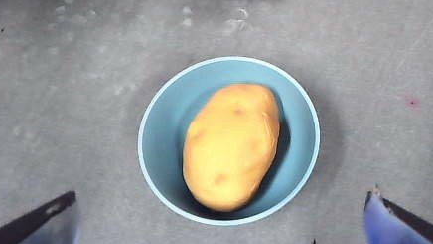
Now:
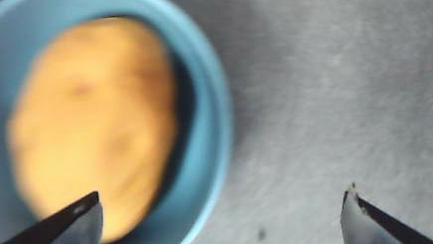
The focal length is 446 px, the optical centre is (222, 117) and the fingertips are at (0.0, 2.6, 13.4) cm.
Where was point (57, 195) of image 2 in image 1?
[210, 165]
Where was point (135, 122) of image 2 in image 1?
[263, 135]
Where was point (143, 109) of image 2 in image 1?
[268, 130]
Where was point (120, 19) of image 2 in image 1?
[260, 84]
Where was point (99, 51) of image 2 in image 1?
[251, 94]
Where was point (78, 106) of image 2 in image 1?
[237, 118]
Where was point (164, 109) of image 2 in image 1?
[275, 137]
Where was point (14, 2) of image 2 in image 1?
[201, 64]
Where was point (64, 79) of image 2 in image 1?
[230, 104]
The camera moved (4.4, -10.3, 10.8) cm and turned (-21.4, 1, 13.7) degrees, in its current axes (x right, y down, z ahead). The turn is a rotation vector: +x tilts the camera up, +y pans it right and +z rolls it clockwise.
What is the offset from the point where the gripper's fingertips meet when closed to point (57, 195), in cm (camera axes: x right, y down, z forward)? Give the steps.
Match in image 1: (210, 165)
Lens distortion: small
With the camera's turn undone = (210, 165) rotated by (21.4, -1, -13.7) degrees = (193, 0)
Parallax in y = 0 - 195 = -195 px
Pixels from centre = 0 - 117 = -117 px
Depth = (focal length * move down - pixels from centre * move ahead) / parallax = (446 * (-10.3) - (-117) * 10.8) / (-195) = (-4593.8 - (-1263.6)) / (-195) = -3330.2 / (-195) = 17.1 cm
Right of the camera = (x - centre x) * depth / focal length = (57 - 222) * 17.1 / 446 = -6.3 cm
Down from the camera = (y - centre y) * depth / focal length = (195 - 117) * 17.1 / 446 = 3.0 cm
Offset = (right, down, depth) - fingertips = (-6.3, 3.0, 17.1) - (0.0, 2.6, 13.4) = (-6.3, 0.4, 3.7) cm
If I closed now, would that point be between the fingertips? no
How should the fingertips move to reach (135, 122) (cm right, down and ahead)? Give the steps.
Match in image 1: (263, 135)
Lens distortion: small
With the camera's turn undone = (263, 135) rotated by (21.4, -1, -13.7) degrees = (240, -46)
Parallax in y = -46 - 122 = -168 px
Pixels from centre = -46 - 117 = -163 px
Depth = (focal length * move down - pixels from centre * move ahead) / parallax = (446 * (-10.3) - (-163) * 10.8) / (-168) = (-4593.8 - (-1760.4)) / (-168) = -2833.4 / (-168) = 16.9 cm
Right of the camera = (x - centre x) * depth / focal length = (135 - 222) * 16.9 / 446 = -3.3 cm
Down from the camera = (y - centre y) * depth / focal length = (122 - 117) * 16.9 / 446 = 0.2 cm
Offset = (right, down, depth) - fingertips = (-3.3, 0.2, 16.9) - (0.0, 2.6, 13.4) = (-3.3, -2.4, 3.5) cm
If I closed now, would that point be between the fingertips? no
